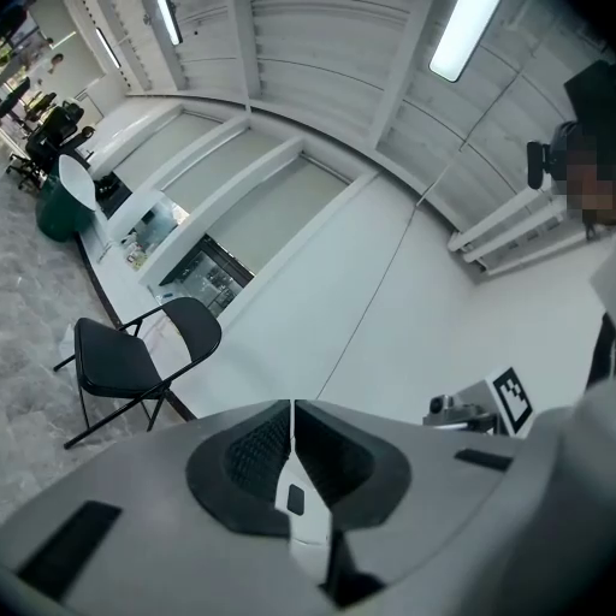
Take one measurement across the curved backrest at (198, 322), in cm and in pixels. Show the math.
Real size ~ 18.2 cm
Edges: (180, 333), (212, 315)
Size in pixels = sqrt((212 - 180)**2 + (333 - 315)**2) = 37 px
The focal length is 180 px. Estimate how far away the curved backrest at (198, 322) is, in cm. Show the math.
Distance from the camera = focal length * real size / size in pixels = 180 * 18.2 / 37 = 88.5 cm
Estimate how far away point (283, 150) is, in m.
1.52
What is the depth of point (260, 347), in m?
1.21
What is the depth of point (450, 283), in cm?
126.5
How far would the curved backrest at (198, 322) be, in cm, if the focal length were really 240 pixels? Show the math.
Distance from the camera = focal length * real size / size in pixels = 240 * 18.2 / 37 = 118.1 cm
